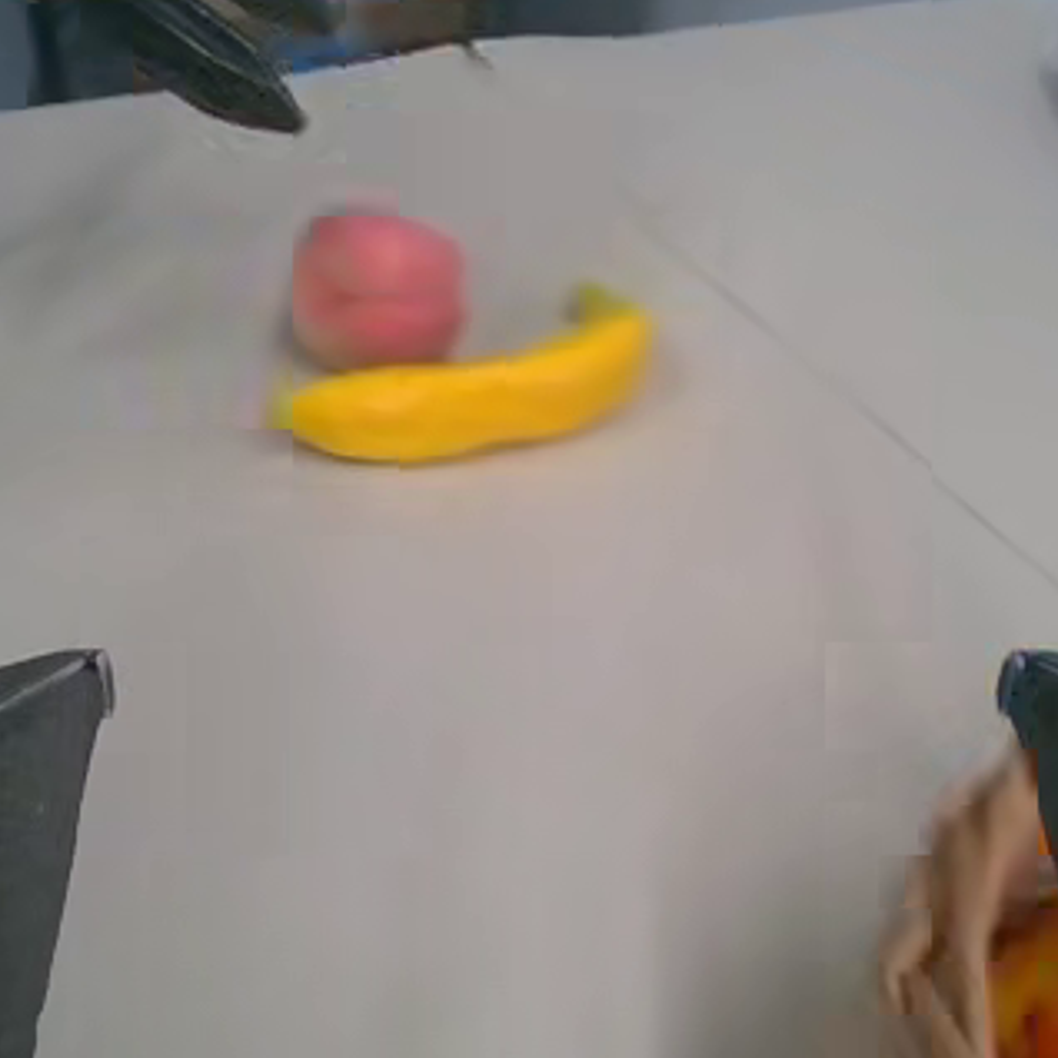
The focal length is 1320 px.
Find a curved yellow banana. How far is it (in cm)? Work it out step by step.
Location: (457, 407)
Opposite edges: (322, 449), (651, 334)
Size in pixels = sqrt((651 - 322)^2 + (449 - 334)^2) = 349 px
Real size ≈ 12.2 cm
Depth = focal length * real size / size in pixels = 1320 * 12.2 / 349 = 46.1 cm
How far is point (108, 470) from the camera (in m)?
0.417
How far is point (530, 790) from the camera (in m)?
0.333
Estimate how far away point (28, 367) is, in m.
0.452
